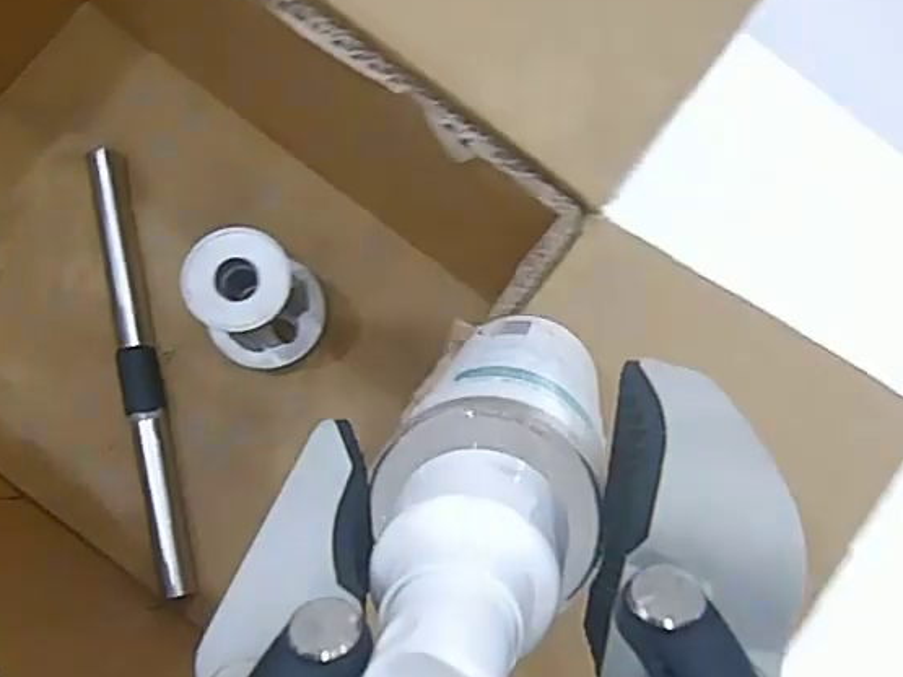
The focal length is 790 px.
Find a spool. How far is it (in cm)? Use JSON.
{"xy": [256, 300], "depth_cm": 33.1}
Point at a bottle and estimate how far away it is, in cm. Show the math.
Position in the image: (487, 479)
Opposite edges: (375, 527), (598, 539)
Size in pixels = sqrt((598 - 375)^2 + (539 - 527)^2) = 223 px
Physical size: about 3.0 cm
Depth = focal length * physical size / size in pixels = 790 * 3.0 / 223 = 10.6 cm
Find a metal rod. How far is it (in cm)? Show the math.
Position in the image: (140, 376)
Opposite edges: (100, 149), (178, 598)
Size in pixels = sqrt((178 - 100)^2 + (598 - 149)^2) = 456 px
Physical size: about 22.2 cm
Depth = focal length * physical size / size in pixels = 790 * 22.2 / 456 = 38.5 cm
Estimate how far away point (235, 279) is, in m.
0.34
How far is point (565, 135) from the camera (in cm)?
25.5
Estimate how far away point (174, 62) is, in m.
0.40
